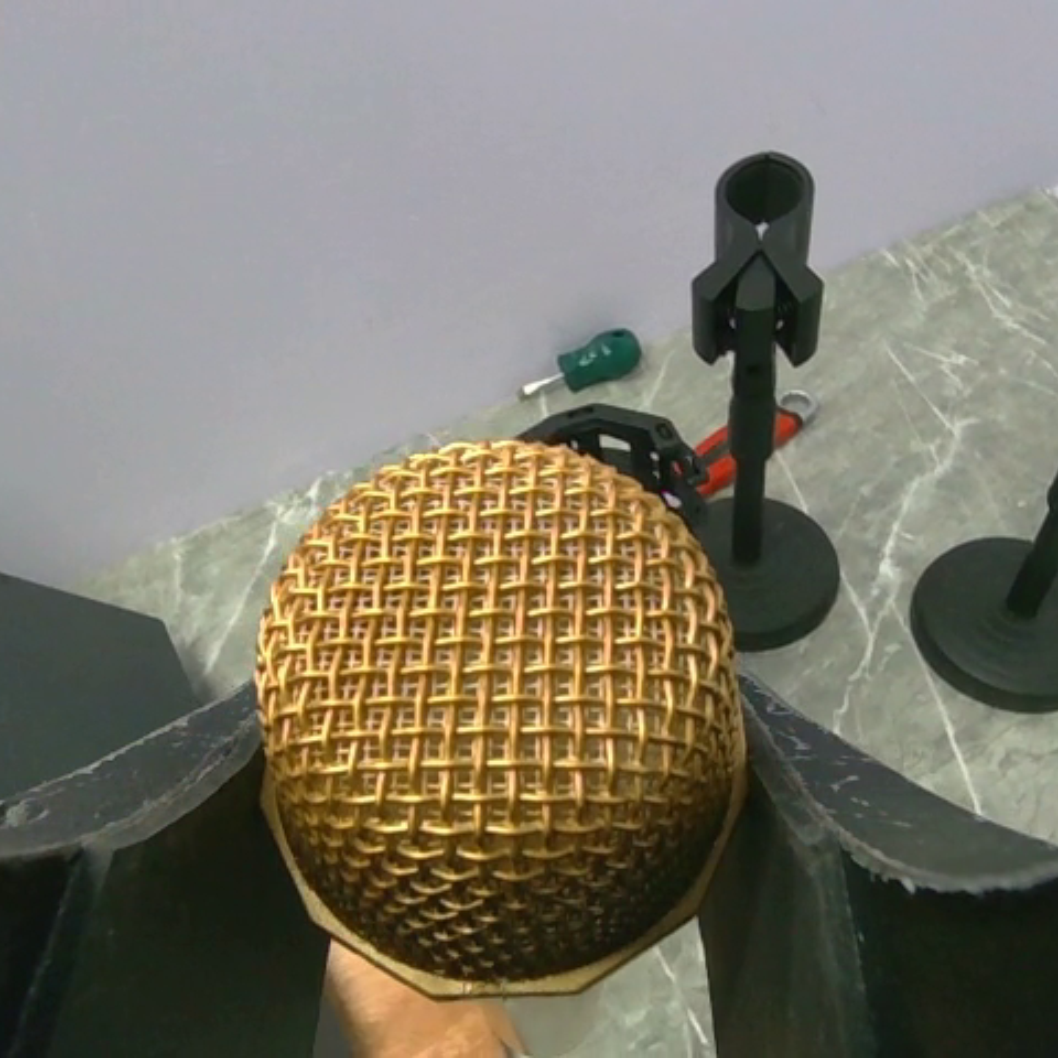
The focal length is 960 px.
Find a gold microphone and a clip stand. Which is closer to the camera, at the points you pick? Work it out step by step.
Gold microphone: pixel (501, 662), depth ≈ 9.2 cm
Clip stand: pixel (765, 541), depth ≈ 57.8 cm
Depths: 9.2 < 57.8
Closer to the camera: gold microphone
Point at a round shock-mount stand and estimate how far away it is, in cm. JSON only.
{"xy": [1012, 607], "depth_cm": 51.9}
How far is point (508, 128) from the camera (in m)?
0.579
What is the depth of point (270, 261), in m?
0.569
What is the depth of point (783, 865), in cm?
7.5
